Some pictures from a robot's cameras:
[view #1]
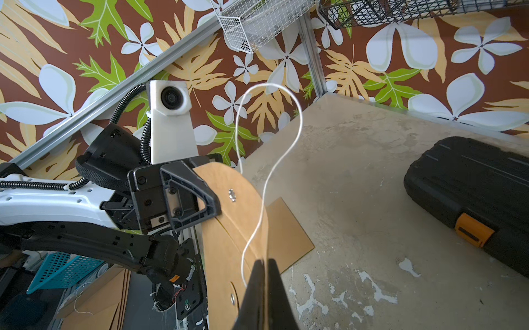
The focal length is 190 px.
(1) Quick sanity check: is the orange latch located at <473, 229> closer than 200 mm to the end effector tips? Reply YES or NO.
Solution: NO
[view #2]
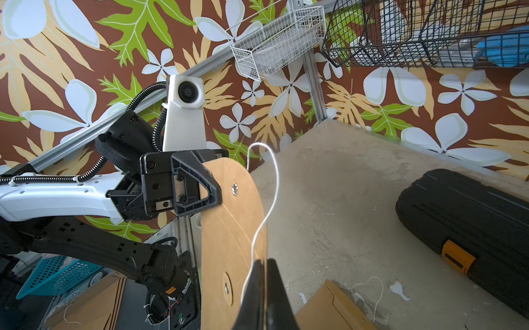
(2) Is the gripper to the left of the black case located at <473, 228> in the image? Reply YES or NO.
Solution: YES
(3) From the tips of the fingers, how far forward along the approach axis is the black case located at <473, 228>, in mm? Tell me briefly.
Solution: About 172 mm.
